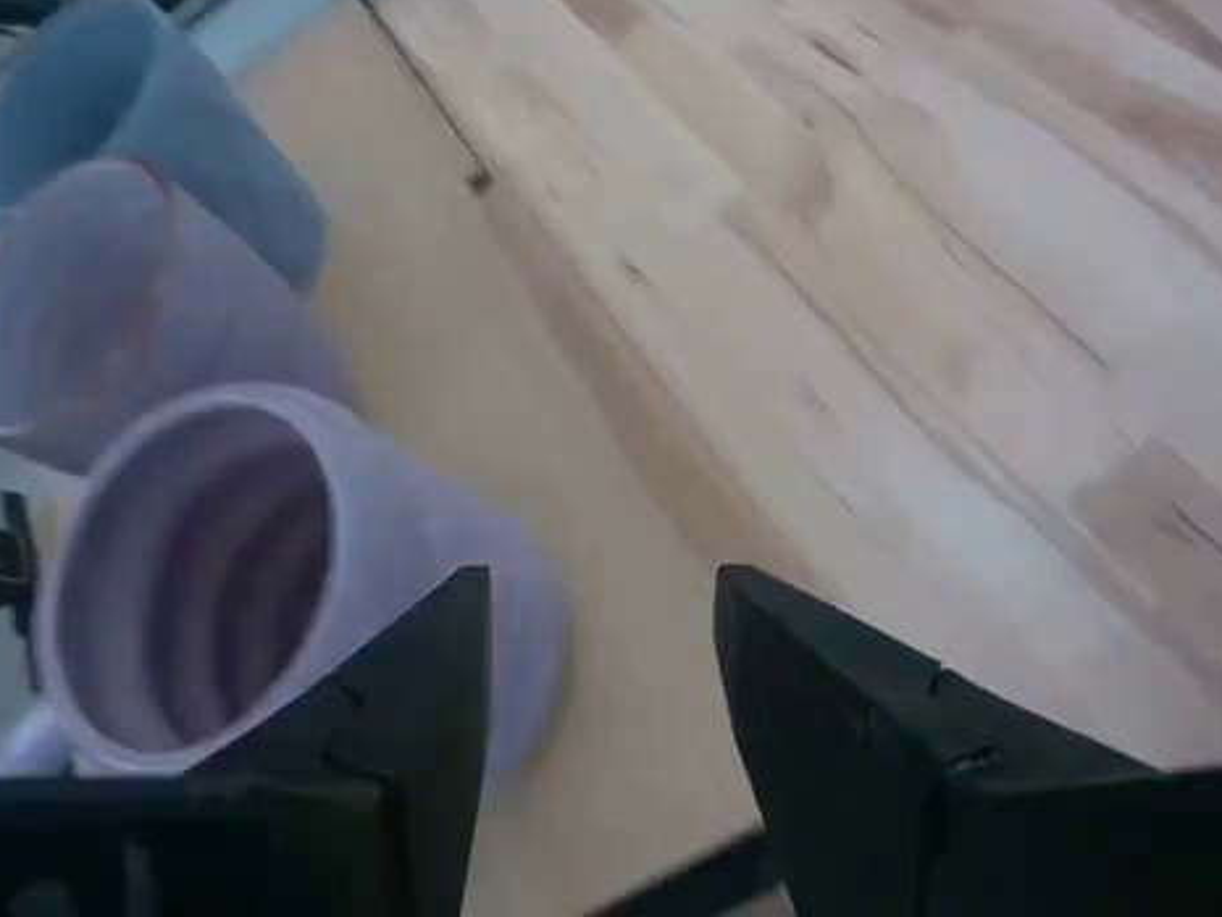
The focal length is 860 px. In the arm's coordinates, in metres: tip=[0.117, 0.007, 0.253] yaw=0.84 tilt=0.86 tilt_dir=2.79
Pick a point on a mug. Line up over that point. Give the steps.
Mug: at (85, 103)
Spot straight below the gripper: (818, 755)
Error right in the image ≈ -0.200 m
Error up in the image ≈ 0.208 m
Image right, in the arm's axes = (cos(yaw), sin(yaw)) = (cos(0.84), sin(0.84)) = (0.667, 0.745)
Image up, in the arm's axes = (-sin(yaw), cos(yaw)) = (-0.745, 0.667)
Move = error right · image right + error up · image up = -0.200 · (0.667, 0.745) + 0.208 · (-0.745, 0.667) = (-0.288, -0.010) m
Target = tip + move = (0.117, 0.007) + (-0.288, -0.010) = (-0.171, -0.003) m
Length of the move = √((-0.288)² + (-0.010)²) = 0.288 m
Lined up before moving (within 0.02 m)? 0.288 ≥ 0.02, so no
